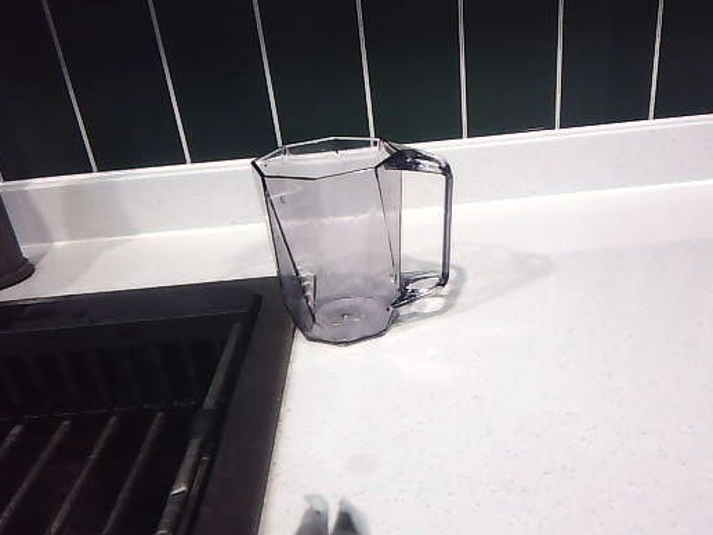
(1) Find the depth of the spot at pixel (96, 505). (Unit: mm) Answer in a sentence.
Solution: In this image, the depth of the spot at pixel (96, 505) is roughly 365mm.
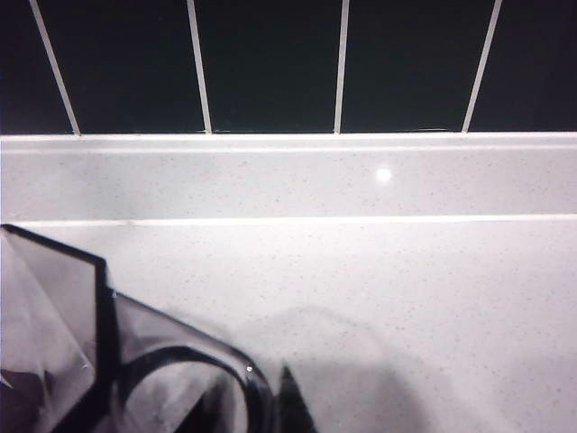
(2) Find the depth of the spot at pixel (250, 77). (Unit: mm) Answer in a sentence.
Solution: In this image, the depth of the spot at pixel (250, 77) is roughly 224mm.
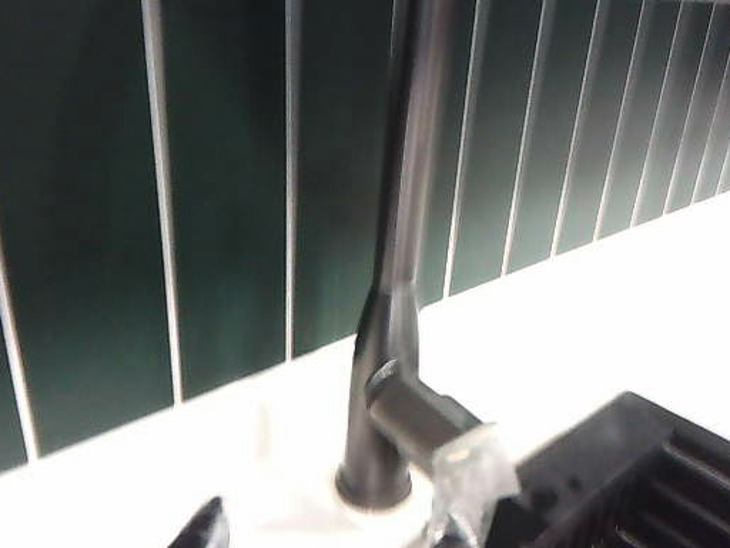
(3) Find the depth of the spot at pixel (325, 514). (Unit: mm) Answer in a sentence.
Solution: In this image, the depth of the spot at pixel (325, 514) is roughly 389mm.
